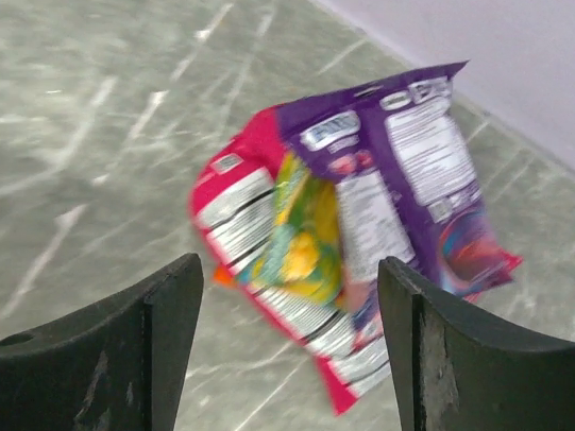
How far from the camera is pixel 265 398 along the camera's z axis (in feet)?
1.113

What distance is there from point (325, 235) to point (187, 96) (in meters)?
0.194

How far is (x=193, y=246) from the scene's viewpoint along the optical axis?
347 millimetres

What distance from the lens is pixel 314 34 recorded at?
0.395 metres

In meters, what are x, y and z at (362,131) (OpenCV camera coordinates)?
(0.045, -0.050, 0.246)

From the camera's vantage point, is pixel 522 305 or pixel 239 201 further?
pixel 522 305

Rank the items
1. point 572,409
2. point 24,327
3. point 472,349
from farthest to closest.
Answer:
point 24,327 → point 472,349 → point 572,409

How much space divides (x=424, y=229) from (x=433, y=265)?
0.075ft

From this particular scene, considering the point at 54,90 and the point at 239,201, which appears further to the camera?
the point at 54,90

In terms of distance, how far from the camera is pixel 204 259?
34.7 centimetres

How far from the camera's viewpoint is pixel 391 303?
0.126 meters

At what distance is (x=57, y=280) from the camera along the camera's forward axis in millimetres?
326

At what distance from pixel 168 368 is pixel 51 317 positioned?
0.259 m

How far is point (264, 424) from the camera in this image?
13.24 inches

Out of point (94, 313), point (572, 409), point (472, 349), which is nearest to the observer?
point (572, 409)

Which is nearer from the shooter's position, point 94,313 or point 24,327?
point 94,313

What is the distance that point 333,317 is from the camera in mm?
288

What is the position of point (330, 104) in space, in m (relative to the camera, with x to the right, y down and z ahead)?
(0.025, -0.065, 0.244)

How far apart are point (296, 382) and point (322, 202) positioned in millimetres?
175

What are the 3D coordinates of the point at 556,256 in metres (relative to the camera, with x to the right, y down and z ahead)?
(0.272, 0.042, 0.408)

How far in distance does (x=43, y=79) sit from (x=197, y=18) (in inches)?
5.45

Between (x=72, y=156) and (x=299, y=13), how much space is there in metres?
0.240

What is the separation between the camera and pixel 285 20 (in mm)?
391
